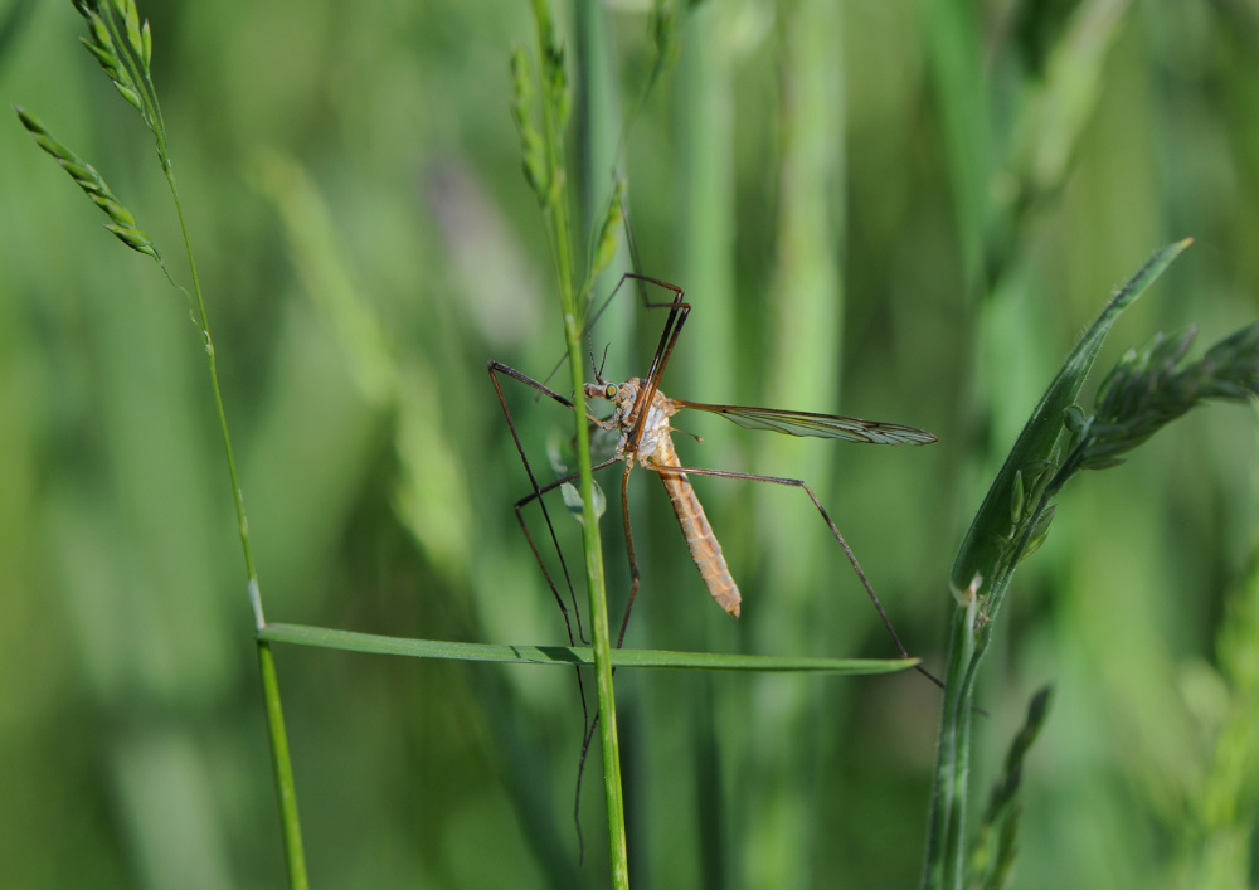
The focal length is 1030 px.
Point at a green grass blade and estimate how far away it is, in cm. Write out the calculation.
Location: (570, 655)
Endpoints: (258, 635), (913, 665)
Size in pixels = √((913 − 258)² + (665 − 635)²) = 656 px
Real size ≈ 4.4 cm
Distance from the camera = focal length × real size ÷ size in pixels = 1030 × 4.4 ÷ 656 = 6.9 cm
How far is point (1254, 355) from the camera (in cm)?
5.7
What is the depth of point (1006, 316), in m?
0.109
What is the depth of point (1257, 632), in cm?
8.8
